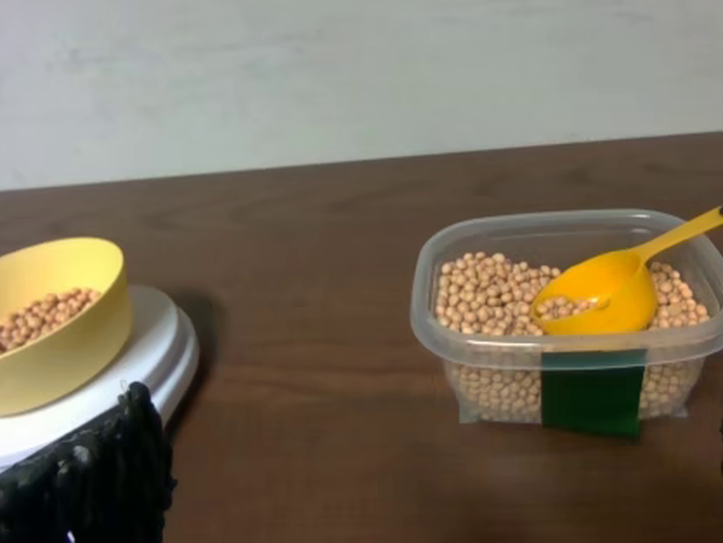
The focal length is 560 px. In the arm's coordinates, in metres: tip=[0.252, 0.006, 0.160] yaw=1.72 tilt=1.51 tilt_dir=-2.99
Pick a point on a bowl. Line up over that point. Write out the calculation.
Bowl: pixel (6, 385)
Going straight down, the gripper lands: below the image
Gap right in the image ~ -0.221 m
Gap up in the image ~ 0.137 m
Image right, in the arm's axes = (cos(yaw), sin(yaw)) = (cos(1.72), sin(1.72)) = (-0.149, 0.989)
Image up, in the arm's axes = (-sin(yaw), cos(yaw)) = (-0.989, -0.149)
Move = gap right * image right + gap up * image up = -0.221 * (-0.149, 0.989) + 0.137 * (-0.989, -0.149) = (-0.103, -0.239) m
Goal = tip + move = (0.252, 0.006) + (-0.103, -0.239) = (0.149, -0.233) m
Distance to move = sqrt((-0.103)**2 + (-0.239)**2) = 0.260 m
Lined up before the move (within 0.02 m)? 0.260 >= 0.02, so no
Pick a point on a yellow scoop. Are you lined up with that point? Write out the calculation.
Yellow scoop: pixel (607, 280)
Going straight down, the gripper lands: below the image
Gap right in the image ~ 0.086 m
Gap up in the image ~ 0.187 m
Image right, in the arm's axes = (cos(yaw), sin(yaw)) = (cos(1.72), sin(1.72)) = (-0.149, 0.989)
Image up, in the arm's axes = (-sin(yaw), cos(yaw)) = (-0.989, -0.149)
Move = gap right * image right + gap up * image up = 0.086 * (-0.149, 0.989) + 0.187 * (-0.989, -0.149) = (-0.198, 0.057) m
Goal = tip + move = (0.252, 0.006) + (-0.198, 0.057) = (0.054, 0.063) m
Distance to move = sqrt((-0.198)**2 + 0.057**2) = 0.206 m
Lined up (within 0.02 m)? 0.206 >= 0.02, so no
